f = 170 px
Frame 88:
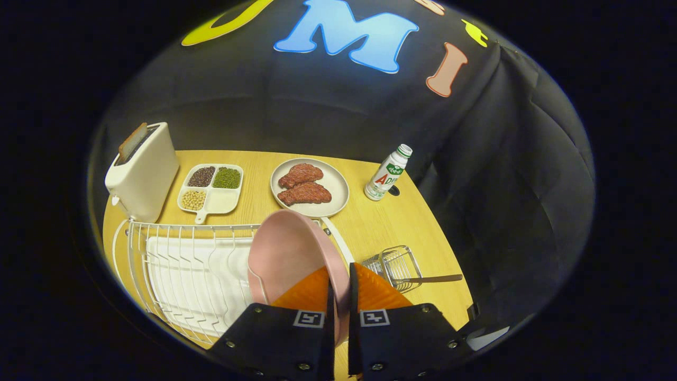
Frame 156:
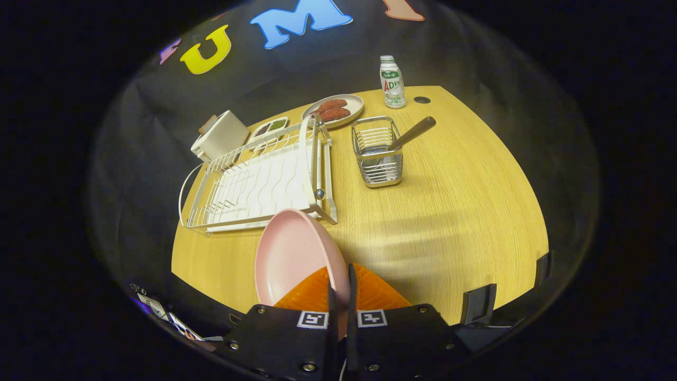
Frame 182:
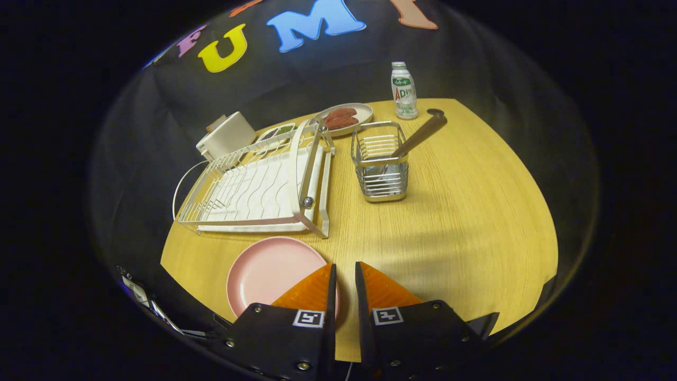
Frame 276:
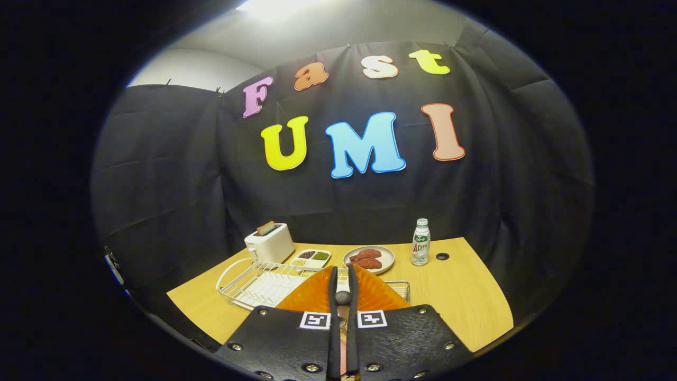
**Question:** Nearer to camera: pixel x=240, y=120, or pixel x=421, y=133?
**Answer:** Pixel x=421, y=133

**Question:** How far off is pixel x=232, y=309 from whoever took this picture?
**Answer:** 13.6 in

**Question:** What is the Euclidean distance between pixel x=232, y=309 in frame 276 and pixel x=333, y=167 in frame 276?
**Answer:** 30.8 in

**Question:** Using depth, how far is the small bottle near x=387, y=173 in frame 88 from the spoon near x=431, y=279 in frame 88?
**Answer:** 11.7 in

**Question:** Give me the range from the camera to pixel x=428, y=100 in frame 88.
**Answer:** 18.5 in

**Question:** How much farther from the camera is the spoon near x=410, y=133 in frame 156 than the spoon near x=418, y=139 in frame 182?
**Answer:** 1.2 in

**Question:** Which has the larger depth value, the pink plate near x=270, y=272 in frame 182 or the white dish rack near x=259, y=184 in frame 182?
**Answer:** The white dish rack

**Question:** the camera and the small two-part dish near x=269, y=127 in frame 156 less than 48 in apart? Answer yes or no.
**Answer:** Yes

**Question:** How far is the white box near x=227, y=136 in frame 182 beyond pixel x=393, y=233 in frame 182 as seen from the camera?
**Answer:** 9.3 in

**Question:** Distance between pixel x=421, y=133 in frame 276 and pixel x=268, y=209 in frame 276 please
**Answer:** 35.5 in

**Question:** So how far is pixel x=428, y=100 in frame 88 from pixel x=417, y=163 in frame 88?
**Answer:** 14.8 in

